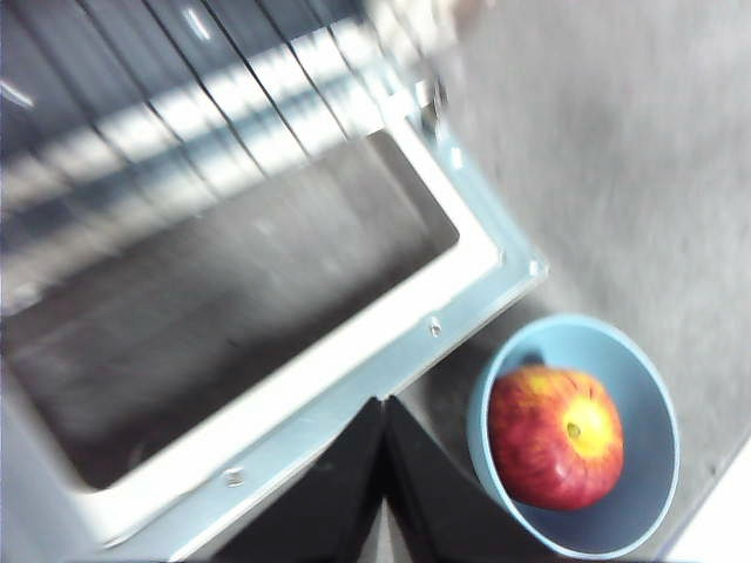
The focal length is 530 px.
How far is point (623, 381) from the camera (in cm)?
31.5
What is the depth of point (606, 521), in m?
0.289
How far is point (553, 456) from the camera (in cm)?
25.9
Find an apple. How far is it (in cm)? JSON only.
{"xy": [554, 422], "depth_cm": 26.3}
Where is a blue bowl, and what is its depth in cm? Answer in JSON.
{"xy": [608, 528], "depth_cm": 28.5}
